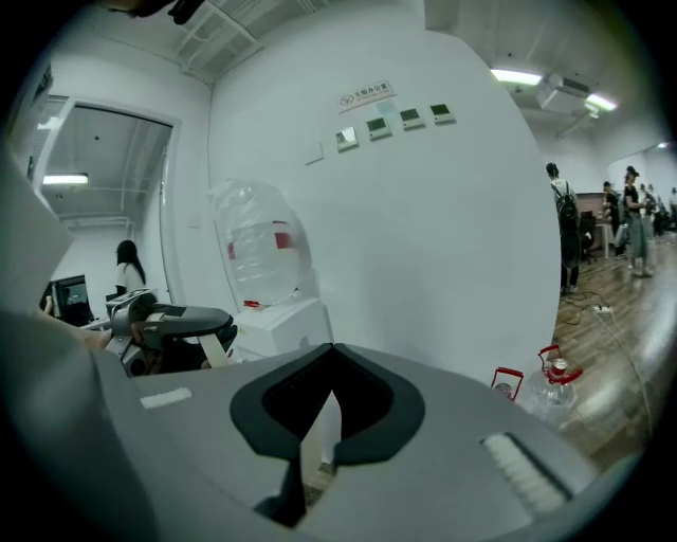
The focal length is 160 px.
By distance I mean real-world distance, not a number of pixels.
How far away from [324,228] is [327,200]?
0.339 feet

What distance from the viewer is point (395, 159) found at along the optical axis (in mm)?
447

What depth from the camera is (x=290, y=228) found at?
0.571m

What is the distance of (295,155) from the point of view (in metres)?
0.570

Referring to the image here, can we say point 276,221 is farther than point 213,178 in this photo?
No

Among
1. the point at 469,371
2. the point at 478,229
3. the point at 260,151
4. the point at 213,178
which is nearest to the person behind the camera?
the point at 478,229

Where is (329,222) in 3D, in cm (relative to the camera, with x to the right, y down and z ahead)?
(-3.6, -17.2, 57.8)

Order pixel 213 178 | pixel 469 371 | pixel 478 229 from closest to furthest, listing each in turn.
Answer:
1. pixel 478 229
2. pixel 469 371
3. pixel 213 178

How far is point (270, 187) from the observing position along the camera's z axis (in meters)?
0.523

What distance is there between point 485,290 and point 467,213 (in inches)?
10.21

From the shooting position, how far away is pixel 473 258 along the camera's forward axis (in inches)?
16.50

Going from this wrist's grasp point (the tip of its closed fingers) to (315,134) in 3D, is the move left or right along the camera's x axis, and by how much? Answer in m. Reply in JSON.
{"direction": "left", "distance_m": 0.086}

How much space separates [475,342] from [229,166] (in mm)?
1462

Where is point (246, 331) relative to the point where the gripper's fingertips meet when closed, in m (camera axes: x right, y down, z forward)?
(-0.278, 0.141, 0.330)

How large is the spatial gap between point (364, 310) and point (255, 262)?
0.424m

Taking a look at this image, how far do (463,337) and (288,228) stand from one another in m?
0.753

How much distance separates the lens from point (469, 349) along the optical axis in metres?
0.467

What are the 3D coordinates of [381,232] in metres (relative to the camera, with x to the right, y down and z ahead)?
(0.141, -0.124, 0.517)

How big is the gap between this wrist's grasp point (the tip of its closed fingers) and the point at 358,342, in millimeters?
596

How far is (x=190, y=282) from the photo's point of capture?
792 millimetres

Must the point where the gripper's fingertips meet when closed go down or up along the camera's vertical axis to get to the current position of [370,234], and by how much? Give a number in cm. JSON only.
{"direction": "up", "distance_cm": 17.2}

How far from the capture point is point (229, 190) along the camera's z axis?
1.383 ft

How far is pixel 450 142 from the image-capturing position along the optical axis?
36.6 cm

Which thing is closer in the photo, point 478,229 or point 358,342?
point 478,229

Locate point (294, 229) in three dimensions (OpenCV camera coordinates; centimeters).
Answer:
(-17.5, -15.8, 60.6)

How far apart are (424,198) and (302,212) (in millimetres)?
450

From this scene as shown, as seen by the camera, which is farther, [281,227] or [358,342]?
[358,342]
